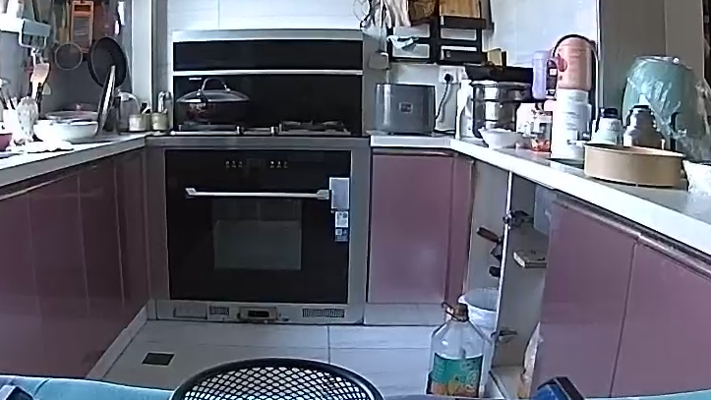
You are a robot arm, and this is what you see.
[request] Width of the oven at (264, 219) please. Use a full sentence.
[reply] The real width of the oven at (264, 219) is roughly 0.84m.
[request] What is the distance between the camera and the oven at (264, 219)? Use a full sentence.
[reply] From the lens, the oven at (264, 219) is about 2.44m away.
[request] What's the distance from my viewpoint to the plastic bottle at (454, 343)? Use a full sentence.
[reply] The distance between the lens and the plastic bottle at (454, 343) is 1.76m.
